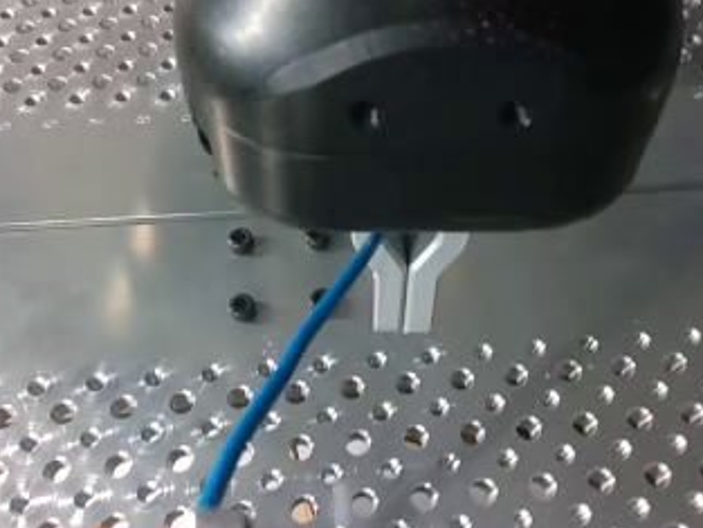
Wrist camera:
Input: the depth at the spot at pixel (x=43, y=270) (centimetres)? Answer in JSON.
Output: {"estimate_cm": 26.5}
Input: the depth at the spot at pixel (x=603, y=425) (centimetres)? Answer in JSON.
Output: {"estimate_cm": 24.0}
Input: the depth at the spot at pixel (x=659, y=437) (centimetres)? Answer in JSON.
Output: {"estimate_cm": 23.8}
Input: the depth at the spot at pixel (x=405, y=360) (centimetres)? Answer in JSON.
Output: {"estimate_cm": 25.0}
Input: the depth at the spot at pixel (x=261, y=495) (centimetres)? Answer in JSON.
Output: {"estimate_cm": 22.3}
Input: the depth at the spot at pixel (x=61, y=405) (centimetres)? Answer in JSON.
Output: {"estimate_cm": 23.7}
